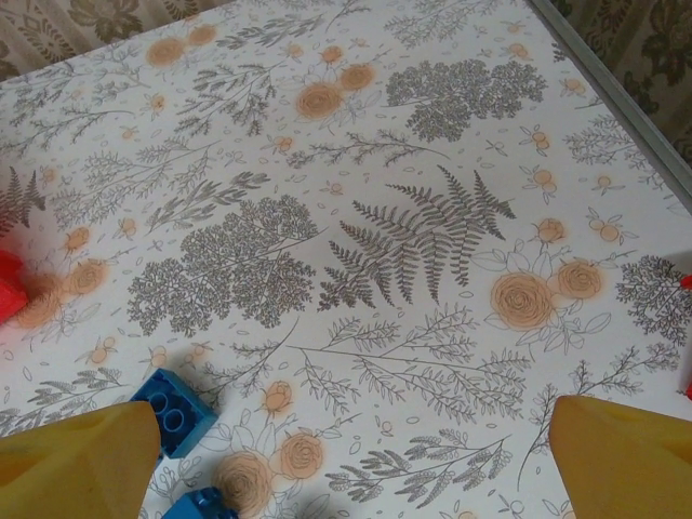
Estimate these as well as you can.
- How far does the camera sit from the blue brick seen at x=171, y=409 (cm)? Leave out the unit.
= 26.4
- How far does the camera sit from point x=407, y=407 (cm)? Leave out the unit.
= 26.6
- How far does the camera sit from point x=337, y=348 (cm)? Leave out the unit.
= 28.6
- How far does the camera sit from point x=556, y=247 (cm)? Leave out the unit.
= 29.4
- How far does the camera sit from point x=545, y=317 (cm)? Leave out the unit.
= 27.7
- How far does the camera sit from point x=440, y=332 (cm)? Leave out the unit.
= 28.2
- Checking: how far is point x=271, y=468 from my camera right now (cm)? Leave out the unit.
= 26.2
